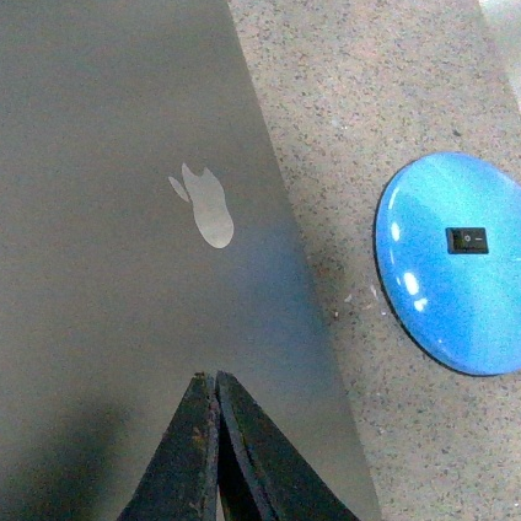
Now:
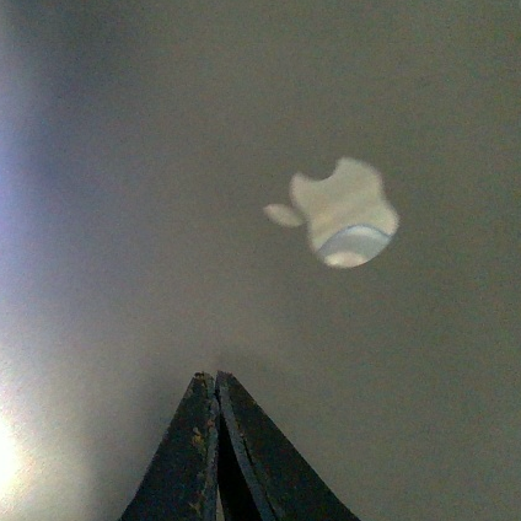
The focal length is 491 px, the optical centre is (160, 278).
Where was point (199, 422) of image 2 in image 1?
on the gripper
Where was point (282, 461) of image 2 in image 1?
on the gripper
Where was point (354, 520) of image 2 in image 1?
on the gripper
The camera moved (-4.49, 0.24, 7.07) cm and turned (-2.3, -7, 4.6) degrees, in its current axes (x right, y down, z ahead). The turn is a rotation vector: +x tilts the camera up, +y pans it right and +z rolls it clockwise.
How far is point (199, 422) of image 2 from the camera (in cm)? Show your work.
In image 1: it moves with the camera, so can't triangulate
Depth ≈ 8.0 cm
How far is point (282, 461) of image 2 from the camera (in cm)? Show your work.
In image 1: it moves with the camera, so can't triangulate
Depth ≈ 7.2 cm
